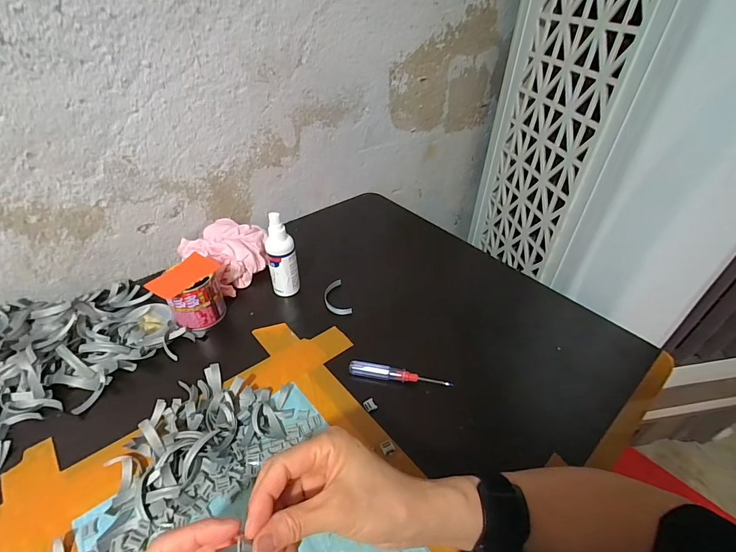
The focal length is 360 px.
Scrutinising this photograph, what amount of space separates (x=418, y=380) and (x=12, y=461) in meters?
0.418

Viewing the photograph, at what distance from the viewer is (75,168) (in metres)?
0.450

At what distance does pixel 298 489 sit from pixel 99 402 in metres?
0.288

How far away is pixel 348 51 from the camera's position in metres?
0.615

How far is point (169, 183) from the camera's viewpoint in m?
0.531

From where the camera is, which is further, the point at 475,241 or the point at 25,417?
the point at 475,241

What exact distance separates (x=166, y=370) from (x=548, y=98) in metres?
0.769

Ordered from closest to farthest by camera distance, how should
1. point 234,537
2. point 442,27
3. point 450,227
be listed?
point 234,537, point 442,27, point 450,227

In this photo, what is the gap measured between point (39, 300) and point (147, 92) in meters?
0.319

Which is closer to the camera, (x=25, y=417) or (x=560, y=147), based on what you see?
(x=25, y=417)

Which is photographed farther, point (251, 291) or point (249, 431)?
point (251, 291)

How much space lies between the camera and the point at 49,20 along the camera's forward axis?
1.234 ft

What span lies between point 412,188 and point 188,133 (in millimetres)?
538

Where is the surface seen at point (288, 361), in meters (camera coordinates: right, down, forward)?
(-0.099, 0.106, 0.452)

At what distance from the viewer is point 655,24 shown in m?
0.453

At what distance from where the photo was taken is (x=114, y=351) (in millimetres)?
443

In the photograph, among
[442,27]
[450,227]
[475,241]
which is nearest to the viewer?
[442,27]

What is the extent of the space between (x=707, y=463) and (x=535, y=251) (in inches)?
31.94

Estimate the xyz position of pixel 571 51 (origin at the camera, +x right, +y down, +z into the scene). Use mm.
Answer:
(335, -370, 597)

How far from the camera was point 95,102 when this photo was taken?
43.2 cm

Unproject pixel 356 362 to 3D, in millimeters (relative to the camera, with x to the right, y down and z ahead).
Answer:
(-14, 106, 443)

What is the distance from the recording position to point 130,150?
0.479 m

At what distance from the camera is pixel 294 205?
695 mm
